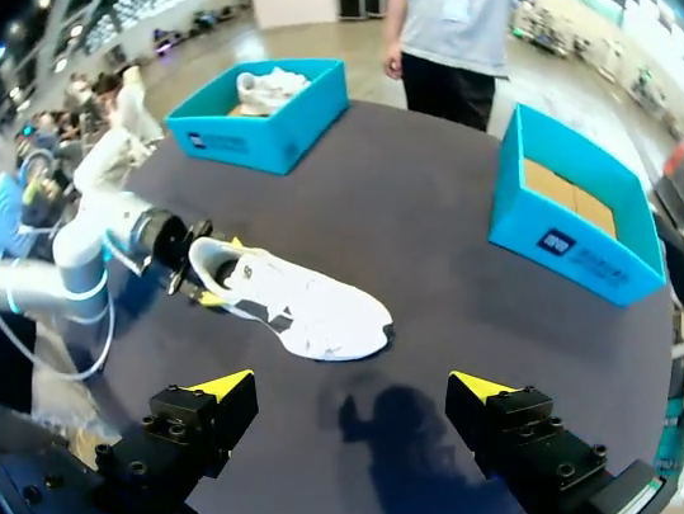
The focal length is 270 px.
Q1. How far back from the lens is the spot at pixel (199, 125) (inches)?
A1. 18.9

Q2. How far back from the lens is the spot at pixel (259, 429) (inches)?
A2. 12.2

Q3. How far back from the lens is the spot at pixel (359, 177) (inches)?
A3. 19.8

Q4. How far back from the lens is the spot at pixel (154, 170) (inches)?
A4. 25.0

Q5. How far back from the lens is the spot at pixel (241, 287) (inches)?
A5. 12.4

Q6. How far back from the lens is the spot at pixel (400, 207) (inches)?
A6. 18.2

